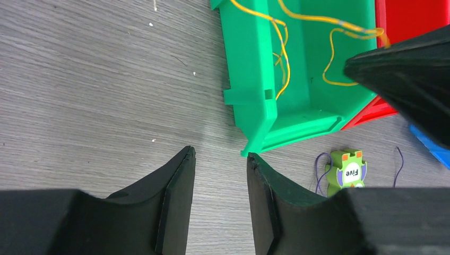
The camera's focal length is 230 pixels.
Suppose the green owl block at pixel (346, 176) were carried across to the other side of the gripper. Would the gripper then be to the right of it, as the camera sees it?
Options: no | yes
yes
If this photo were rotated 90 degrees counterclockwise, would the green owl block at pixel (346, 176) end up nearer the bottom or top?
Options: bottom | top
top
